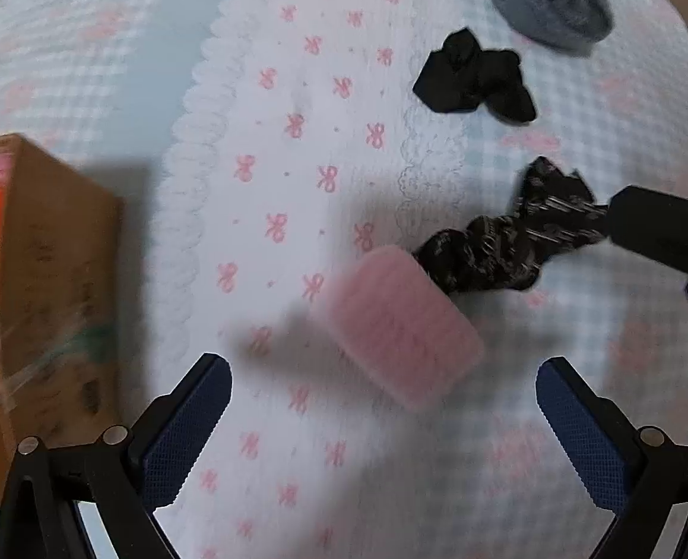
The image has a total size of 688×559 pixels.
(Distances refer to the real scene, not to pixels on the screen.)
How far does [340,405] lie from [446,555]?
5.05 inches

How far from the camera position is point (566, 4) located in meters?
0.160

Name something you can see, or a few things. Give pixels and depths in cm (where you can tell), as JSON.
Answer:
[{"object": "grey fuzzy hat", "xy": [555, 2], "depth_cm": 16.3}, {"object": "bedspread", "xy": [297, 70], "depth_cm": 20.6}, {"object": "black patterned cloth", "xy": [510, 239], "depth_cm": 16.4}, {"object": "plain black cloth", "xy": [475, 79], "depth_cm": 18.9}, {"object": "cardboard box", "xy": [47, 272]}]

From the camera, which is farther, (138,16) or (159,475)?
(138,16)

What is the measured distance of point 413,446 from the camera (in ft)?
0.620

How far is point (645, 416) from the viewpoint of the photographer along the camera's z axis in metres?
0.190

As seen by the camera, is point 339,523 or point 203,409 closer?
point 203,409

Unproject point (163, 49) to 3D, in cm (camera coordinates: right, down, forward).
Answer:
(-13.8, -16.2, 20.4)

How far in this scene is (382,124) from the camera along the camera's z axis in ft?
0.674

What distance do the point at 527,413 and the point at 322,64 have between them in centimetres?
25.5

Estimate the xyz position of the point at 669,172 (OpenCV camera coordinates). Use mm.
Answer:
(277, -88, 211)

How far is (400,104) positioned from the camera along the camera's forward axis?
0.207m

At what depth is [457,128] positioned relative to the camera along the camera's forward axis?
0.679ft

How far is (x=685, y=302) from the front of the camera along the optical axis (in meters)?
0.200

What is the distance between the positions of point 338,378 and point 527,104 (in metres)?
0.200

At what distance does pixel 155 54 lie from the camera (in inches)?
8.01

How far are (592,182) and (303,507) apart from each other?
0.284 meters

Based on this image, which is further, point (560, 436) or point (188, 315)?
point (188, 315)
